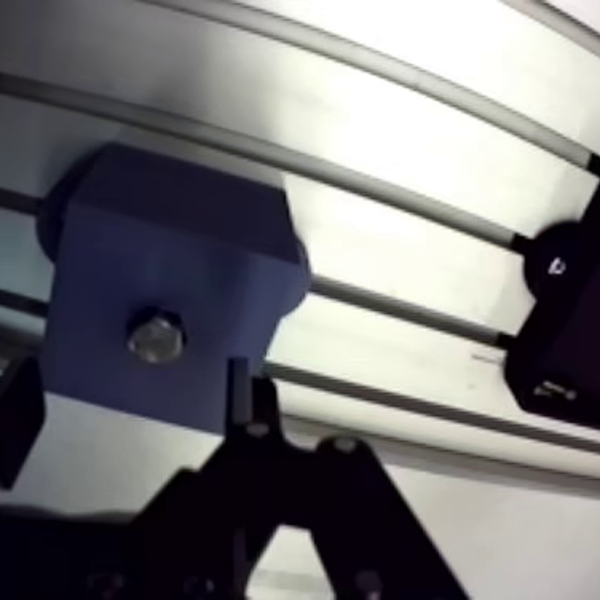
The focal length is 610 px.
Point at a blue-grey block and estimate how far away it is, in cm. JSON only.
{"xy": [177, 244], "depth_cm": 18.4}
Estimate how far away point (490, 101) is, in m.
0.23
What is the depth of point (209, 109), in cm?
22.9
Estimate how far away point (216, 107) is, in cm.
22.9
